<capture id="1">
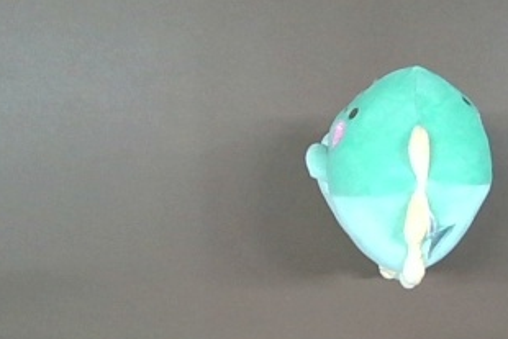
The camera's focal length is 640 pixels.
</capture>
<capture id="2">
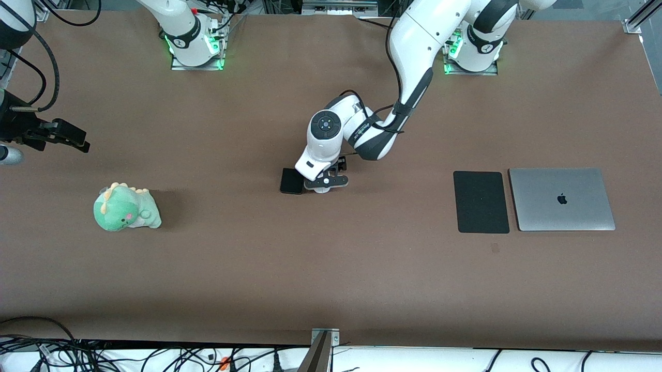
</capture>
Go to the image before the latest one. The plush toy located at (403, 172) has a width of 0.112 m.
